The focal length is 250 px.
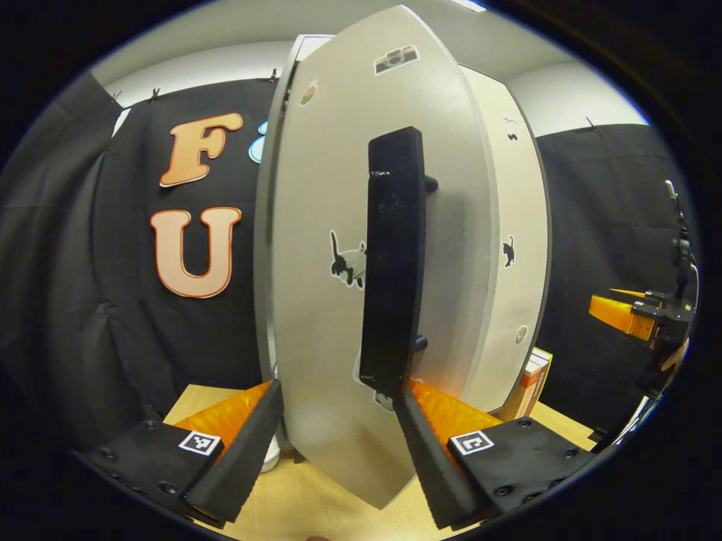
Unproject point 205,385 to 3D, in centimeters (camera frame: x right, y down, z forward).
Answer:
(-57.3, 49.8, 66.7)

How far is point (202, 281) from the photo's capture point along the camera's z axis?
0.620 metres

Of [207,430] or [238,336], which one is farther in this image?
[238,336]

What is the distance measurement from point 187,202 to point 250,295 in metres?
0.398

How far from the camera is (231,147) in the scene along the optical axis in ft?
1.965

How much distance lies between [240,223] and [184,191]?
244mm

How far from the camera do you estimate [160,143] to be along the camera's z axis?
512mm

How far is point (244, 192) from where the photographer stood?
625 millimetres

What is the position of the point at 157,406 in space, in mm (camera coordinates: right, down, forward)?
(-833, 655, 567)

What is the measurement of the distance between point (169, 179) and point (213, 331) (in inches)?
23.68

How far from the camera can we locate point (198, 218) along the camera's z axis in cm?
59.3

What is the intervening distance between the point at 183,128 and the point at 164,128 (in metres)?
0.102

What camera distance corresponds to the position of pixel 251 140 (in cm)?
61.6

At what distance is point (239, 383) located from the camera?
2.318 ft

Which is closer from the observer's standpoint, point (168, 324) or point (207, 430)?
point (207, 430)

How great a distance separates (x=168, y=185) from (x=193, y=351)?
65.0 centimetres

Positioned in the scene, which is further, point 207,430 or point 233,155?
point 233,155

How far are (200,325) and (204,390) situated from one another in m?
0.291

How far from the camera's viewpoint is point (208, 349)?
0.653 m

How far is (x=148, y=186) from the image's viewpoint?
52.2 cm

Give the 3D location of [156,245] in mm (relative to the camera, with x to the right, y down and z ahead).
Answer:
(-637, -95, 552)
